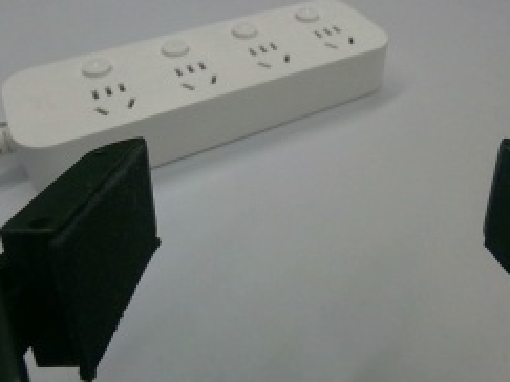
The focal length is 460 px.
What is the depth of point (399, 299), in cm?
18.2
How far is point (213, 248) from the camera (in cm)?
19.8
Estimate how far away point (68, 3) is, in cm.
35.1
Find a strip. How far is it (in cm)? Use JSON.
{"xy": [194, 82], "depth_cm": 22.6}
